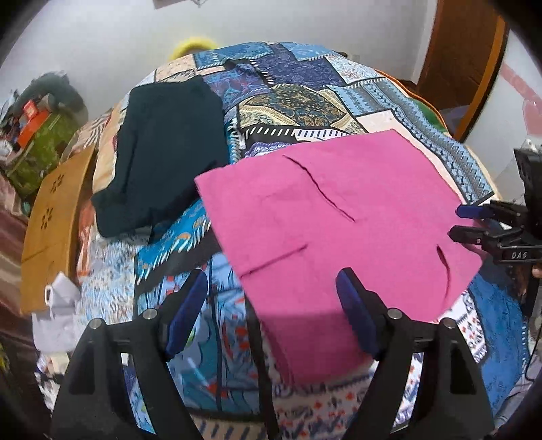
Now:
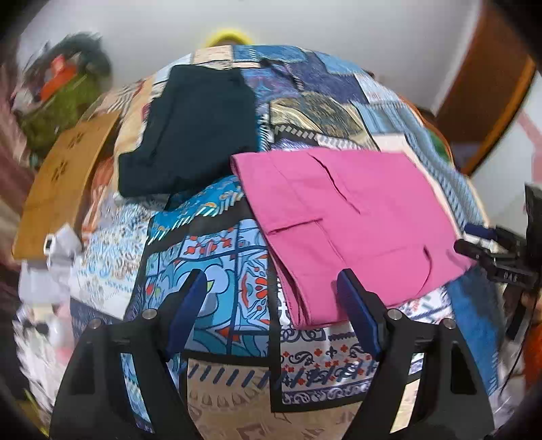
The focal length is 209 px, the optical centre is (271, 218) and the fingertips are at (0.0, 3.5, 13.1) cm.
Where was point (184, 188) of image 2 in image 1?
[163, 217]
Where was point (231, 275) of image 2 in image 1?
[210, 323]
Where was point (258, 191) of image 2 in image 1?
[227, 218]
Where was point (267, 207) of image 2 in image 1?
[235, 239]
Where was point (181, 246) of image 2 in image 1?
[160, 288]
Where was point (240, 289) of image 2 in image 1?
[222, 339]
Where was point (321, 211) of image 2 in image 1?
[305, 232]
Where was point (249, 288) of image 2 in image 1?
[231, 339]
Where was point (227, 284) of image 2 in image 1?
[208, 333]
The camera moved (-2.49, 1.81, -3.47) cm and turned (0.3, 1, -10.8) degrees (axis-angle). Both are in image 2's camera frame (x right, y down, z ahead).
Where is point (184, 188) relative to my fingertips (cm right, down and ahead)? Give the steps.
In image 1: (163, 217)
Lens distortion: too large to triangulate
Depth by eye ≈ 30.0 cm
Right of the camera ≈ -13.4 cm
Down from the camera ≈ -4.6 cm
Offset = (right, down, depth) - fingertips = (-13.4, -4.6, 30.0) - (0.0, 3.5, 13.1) = (-13.4, -8.1, 16.9) cm
Between the fingers? no
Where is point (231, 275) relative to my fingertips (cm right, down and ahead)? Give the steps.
In image 1: (210, 323)
Lens distortion: too large to triangulate
Depth by eye ≈ 15.8 cm
Right of the camera ≈ -3.2 cm
Down from the camera ≈ 4.5 cm
Offset = (right, down, depth) - fingertips = (-3.2, 4.5, 15.8) - (0.0, 3.5, 13.1) = (-3.2, 1.0, 2.7) cm
Between the fingers? no
